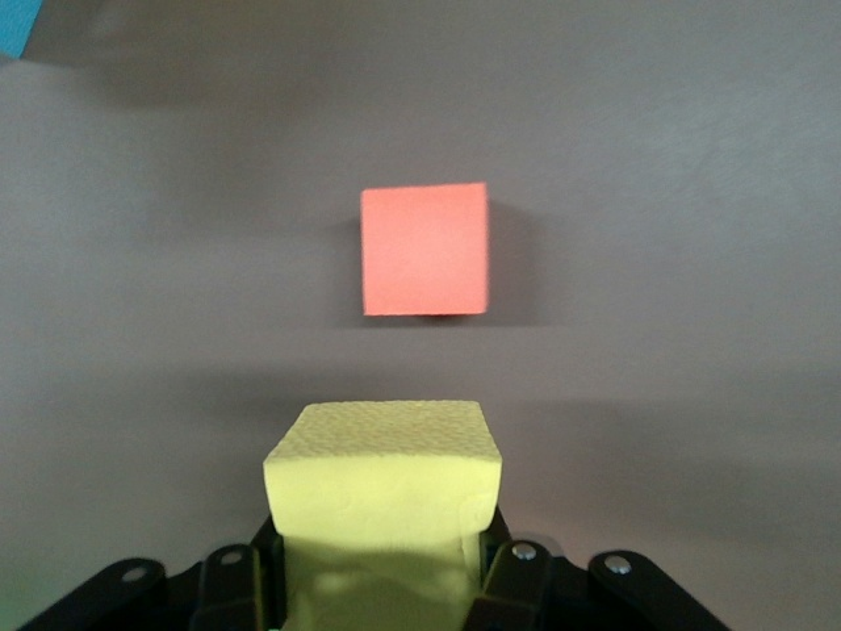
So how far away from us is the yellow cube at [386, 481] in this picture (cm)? 11.9 centimeters.
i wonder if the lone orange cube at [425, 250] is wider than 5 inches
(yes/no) No.
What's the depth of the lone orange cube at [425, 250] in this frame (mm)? 246 millimeters.
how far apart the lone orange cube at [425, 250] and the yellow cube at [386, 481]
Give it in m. 0.145 meters.
